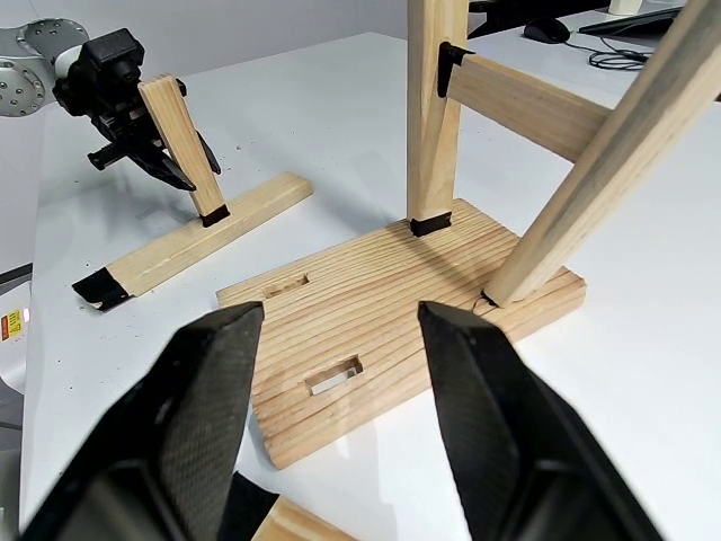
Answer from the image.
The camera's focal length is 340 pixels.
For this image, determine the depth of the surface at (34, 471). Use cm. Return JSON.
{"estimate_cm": 20.1}
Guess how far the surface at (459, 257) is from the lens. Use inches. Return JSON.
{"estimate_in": 10.3}
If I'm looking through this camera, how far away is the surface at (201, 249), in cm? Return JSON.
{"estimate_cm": 32.1}
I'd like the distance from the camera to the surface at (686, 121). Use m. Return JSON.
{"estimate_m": 0.124}
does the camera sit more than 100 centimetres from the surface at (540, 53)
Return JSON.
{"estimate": false}
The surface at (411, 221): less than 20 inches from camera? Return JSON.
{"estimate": true}
